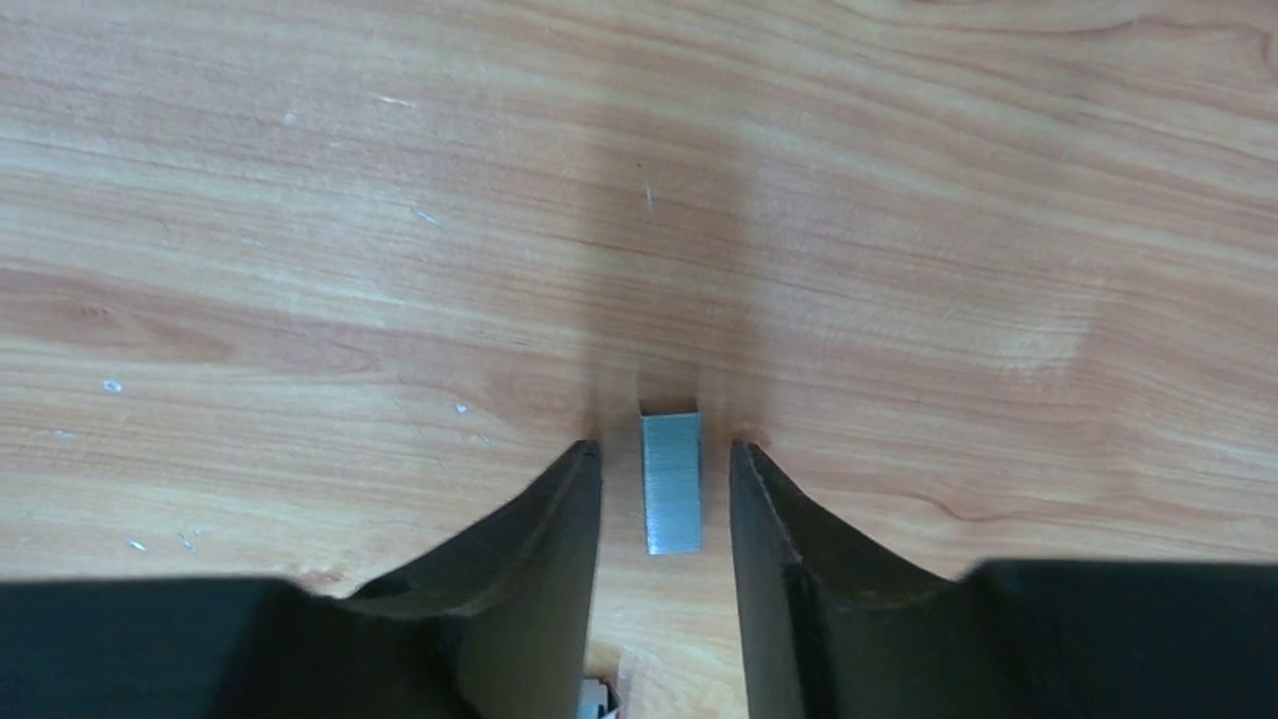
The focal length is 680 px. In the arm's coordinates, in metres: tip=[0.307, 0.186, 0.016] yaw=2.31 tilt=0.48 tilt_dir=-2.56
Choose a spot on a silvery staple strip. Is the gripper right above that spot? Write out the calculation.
Silvery staple strip: pixel (673, 482)
Going straight down, the gripper lands at: (661, 456)
Offset right in the picture ~ 0.002 m
Offset up in the picture ~ -0.006 m
Picture right, in the arm's axes = (cos(yaw), sin(yaw)) = (cos(2.31), sin(2.31)) = (-0.674, 0.739)
Picture up, in the arm's axes = (-sin(yaw), cos(yaw)) = (-0.739, -0.674)
Move = offset right * picture right + offset up * picture up = 0.002 * (-0.674, 0.739) + (-0.006) * (-0.739, -0.674) = (0.003, 0.006) m
New position = tip + move = (0.307, 0.186) + (0.003, 0.006) = (0.310, 0.192) m
Distance to move = sqrt(0.003**2 + 0.006**2) = 0.007 m
Lined up (within 0.02 m)? 0.007 < 0.02, so yes
